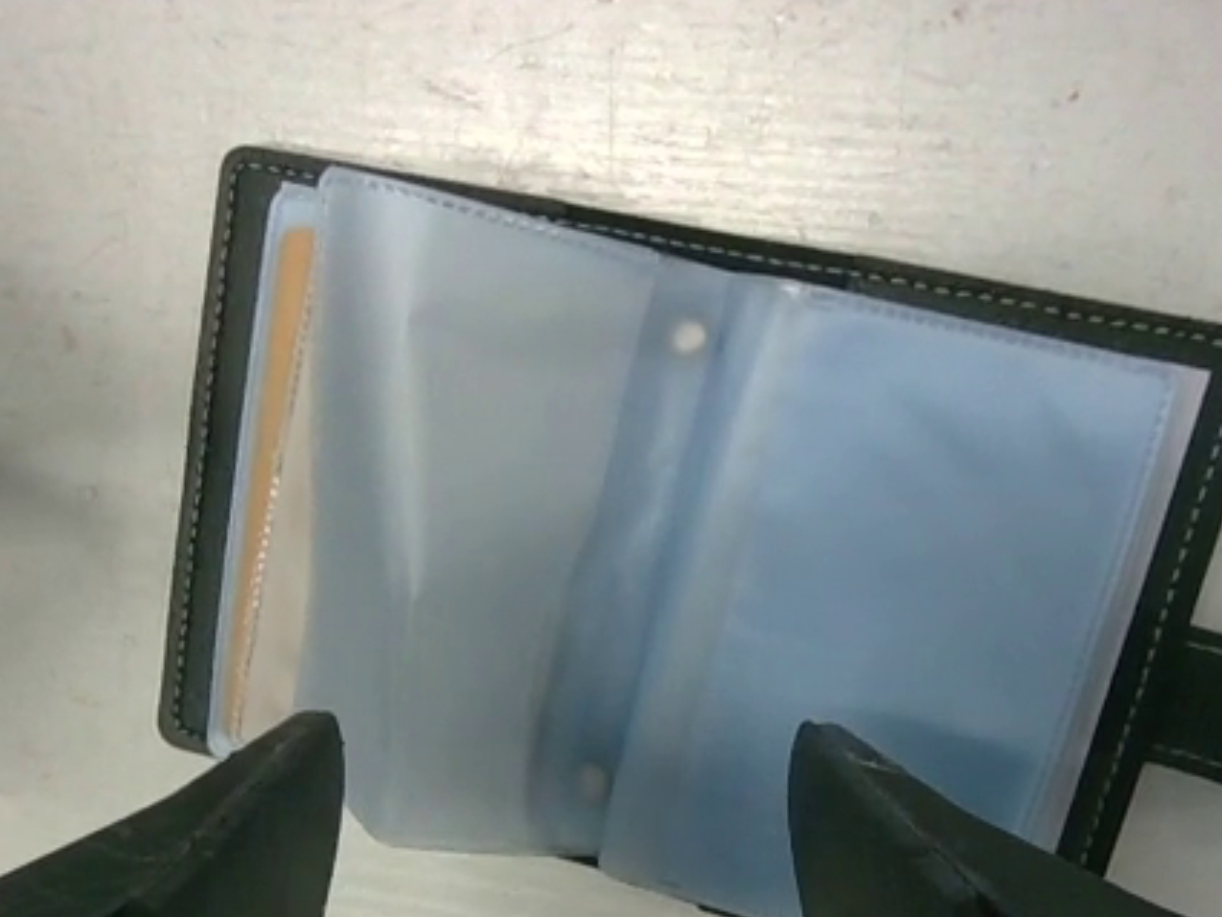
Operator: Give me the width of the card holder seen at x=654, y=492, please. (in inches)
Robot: It measures about 3.9 inches.
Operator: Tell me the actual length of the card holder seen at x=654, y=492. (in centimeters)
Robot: My estimate is 15.7 centimeters.
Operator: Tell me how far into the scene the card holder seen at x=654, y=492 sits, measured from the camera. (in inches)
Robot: Close to 6.7 inches.
